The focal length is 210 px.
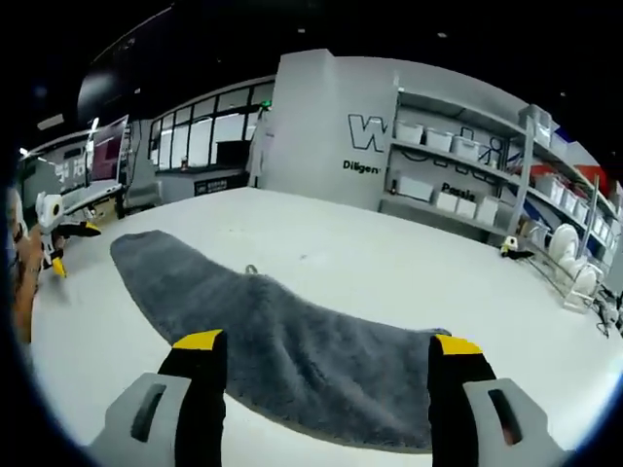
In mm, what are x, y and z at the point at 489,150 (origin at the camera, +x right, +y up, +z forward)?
(2075, 1157, 1746)

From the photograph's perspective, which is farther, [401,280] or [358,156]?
[358,156]

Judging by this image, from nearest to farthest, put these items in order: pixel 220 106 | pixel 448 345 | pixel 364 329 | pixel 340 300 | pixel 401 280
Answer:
pixel 448 345
pixel 364 329
pixel 340 300
pixel 401 280
pixel 220 106

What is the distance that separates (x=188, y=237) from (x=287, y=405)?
0.456 metres

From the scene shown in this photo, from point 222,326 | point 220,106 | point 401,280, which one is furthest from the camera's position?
point 220,106

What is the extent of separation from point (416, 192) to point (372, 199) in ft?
2.057

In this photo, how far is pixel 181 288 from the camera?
26.1 centimetres

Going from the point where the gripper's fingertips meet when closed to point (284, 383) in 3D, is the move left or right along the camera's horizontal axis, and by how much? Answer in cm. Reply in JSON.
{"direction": "left", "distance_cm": 4.9}

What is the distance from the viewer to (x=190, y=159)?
13.137 feet

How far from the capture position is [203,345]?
77 mm

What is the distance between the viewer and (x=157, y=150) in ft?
14.188

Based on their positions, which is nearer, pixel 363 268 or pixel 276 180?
pixel 363 268

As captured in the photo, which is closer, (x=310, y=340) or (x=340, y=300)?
(x=310, y=340)

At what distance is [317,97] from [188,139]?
3.741 metres

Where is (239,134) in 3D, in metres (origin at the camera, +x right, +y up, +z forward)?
(-1.599, 2.086, 3.349)

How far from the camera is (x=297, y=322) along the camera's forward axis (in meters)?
0.246

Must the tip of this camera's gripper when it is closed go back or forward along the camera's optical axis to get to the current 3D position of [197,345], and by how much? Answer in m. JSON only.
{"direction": "back", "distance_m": 0.052}

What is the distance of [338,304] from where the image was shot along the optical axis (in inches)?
12.22

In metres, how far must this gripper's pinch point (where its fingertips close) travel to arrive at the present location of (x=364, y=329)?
0.140

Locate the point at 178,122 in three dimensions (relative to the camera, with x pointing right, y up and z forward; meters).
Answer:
(-3.869, 3.242, 3.787)

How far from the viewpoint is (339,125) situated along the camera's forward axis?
2.314 metres

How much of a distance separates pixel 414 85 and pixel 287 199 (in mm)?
2393

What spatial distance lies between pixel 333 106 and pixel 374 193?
1.264m

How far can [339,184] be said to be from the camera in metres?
2.584

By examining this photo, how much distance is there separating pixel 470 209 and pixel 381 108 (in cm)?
160.7

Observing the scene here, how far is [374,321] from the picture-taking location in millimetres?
281

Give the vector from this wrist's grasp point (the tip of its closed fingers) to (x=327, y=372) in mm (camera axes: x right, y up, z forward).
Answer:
(-6, -78, 55)
